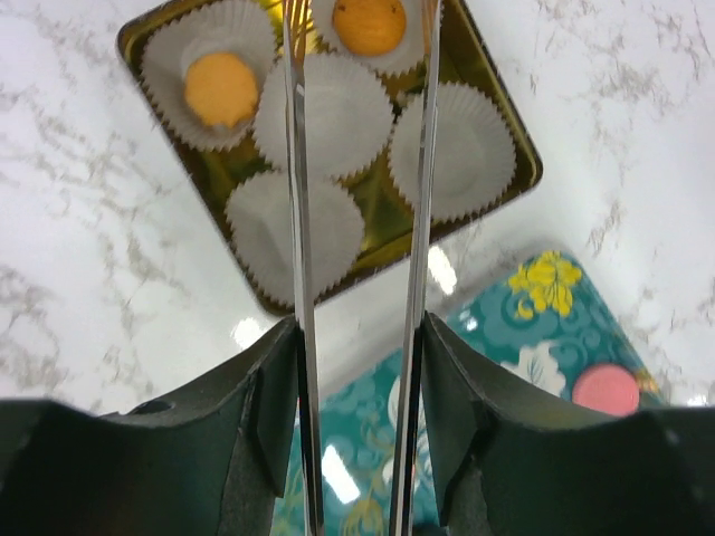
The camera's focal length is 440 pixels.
Using clock directions with 12 straight ahead, is the orange cookie at (x=219, y=84) nearer 9 o'clock or 3 o'clock for someone behind the camera facing the same way? 9 o'clock
Sharing only one half of the picture, left or right, which half would mostly leave out the orange cookie at (x=219, y=84)? right
If I push the white paper cup at (x=235, y=27) from its left side, will it move toward the centre or away from the centre of the photo? toward the centre
